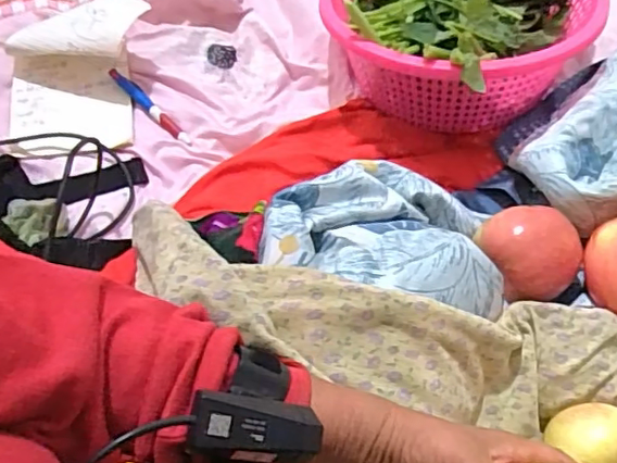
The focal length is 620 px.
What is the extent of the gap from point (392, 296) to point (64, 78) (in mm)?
525

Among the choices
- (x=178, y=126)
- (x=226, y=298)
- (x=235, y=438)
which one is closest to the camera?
(x=235, y=438)

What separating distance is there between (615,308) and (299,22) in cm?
53.0

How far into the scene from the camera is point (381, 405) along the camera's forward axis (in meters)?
0.392

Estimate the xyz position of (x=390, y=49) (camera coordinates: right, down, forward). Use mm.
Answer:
(82, -181, 627)

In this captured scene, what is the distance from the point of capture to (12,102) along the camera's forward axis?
0.740 m

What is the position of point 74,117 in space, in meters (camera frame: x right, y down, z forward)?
(-0.265, -0.128, 0.727)

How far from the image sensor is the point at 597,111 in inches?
24.60

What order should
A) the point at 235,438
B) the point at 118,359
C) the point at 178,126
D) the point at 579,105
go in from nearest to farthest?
the point at 235,438 → the point at 118,359 → the point at 579,105 → the point at 178,126

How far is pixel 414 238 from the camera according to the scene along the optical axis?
0.512m

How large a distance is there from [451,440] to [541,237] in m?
0.245

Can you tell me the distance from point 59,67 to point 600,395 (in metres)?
0.689

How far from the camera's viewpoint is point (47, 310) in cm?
35.7

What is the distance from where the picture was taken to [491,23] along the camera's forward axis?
27.31 inches

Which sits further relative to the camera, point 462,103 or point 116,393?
point 462,103

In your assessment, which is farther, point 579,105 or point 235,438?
point 579,105

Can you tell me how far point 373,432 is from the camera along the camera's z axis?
1.245 ft

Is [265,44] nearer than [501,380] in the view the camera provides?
No

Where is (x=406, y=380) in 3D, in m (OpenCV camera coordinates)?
(0.071, 0.108, 0.445)

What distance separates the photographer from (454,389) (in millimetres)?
464

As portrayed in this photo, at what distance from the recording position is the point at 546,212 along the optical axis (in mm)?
559

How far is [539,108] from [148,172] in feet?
1.507

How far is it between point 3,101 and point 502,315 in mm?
612
